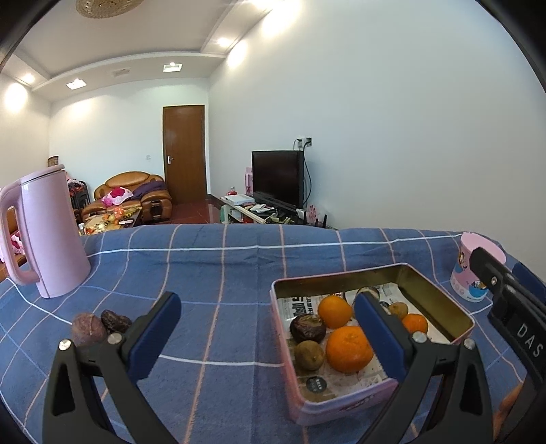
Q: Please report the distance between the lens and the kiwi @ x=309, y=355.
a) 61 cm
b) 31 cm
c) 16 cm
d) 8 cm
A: c
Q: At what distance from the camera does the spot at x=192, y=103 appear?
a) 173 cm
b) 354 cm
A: b
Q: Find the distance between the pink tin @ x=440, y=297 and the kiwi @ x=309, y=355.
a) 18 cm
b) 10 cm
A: a
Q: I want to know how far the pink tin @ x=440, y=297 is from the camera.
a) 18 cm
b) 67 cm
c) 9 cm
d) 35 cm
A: a
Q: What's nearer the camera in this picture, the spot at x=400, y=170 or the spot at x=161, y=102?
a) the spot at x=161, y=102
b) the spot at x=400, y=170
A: b
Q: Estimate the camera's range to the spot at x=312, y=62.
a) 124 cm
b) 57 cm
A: a
